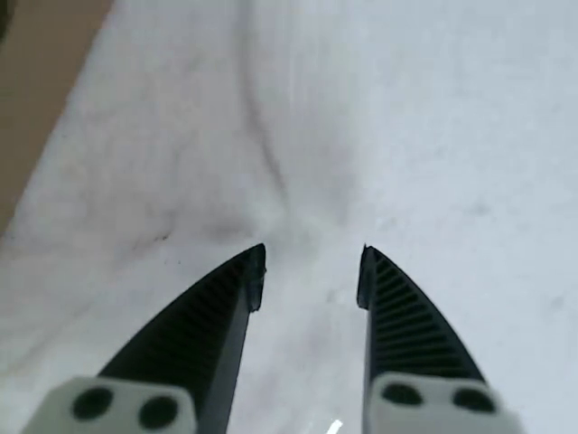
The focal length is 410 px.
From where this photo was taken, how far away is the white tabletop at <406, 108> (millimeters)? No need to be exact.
148 millimetres.
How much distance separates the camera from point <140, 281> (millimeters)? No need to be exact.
139 millimetres.
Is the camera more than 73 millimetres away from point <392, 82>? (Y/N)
Y.
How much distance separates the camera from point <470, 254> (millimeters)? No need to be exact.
163 millimetres.
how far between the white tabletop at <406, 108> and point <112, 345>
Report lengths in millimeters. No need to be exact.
132 millimetres.
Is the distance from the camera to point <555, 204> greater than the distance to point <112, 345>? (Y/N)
Y.
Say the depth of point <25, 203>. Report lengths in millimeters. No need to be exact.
130 millimetres.
